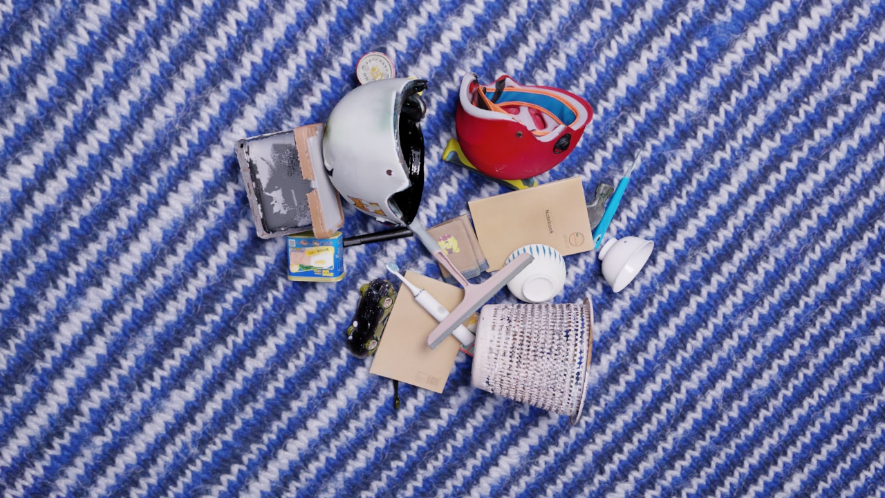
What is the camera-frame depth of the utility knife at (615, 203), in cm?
119.6
